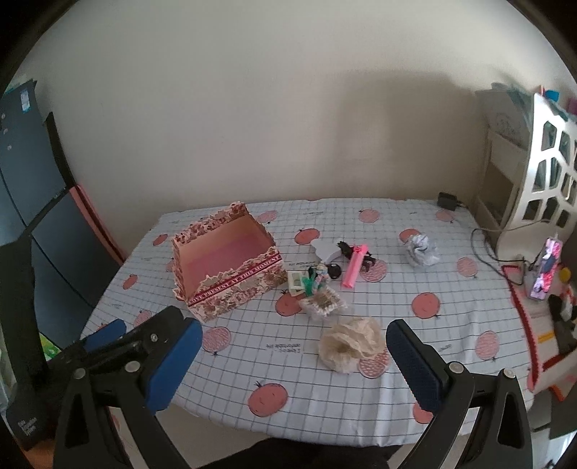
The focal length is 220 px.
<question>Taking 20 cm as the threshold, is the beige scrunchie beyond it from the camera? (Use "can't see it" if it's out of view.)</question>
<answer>yes</answer>
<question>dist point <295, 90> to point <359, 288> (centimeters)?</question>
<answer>Measured in 3D, the distance from point <295, 90> to point <359, 288> is 59.6 cm.</answer>
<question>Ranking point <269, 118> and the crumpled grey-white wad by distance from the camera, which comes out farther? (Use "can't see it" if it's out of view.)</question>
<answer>Comparing the crumpled grey-white wad and point <269, 118>, the more distant object is point <269, 118>.</answer>
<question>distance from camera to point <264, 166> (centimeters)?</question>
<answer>The camera is separated from point <264, 166> by 75.6 cm.</answer>
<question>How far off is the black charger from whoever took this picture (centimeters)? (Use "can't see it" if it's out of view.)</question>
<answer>The camera's distance to the black charger comes out to 57.7 cm.</answer>
